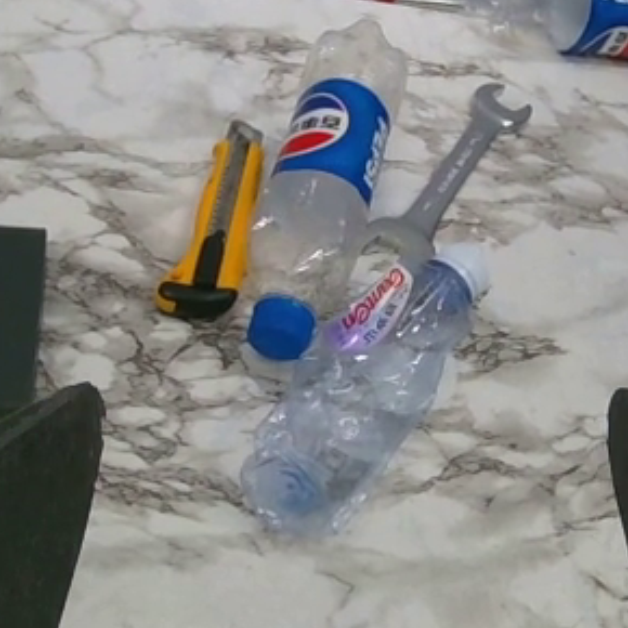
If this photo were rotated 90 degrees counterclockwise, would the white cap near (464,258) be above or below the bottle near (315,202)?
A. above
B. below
A
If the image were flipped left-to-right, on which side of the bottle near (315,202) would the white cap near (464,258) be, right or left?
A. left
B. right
A
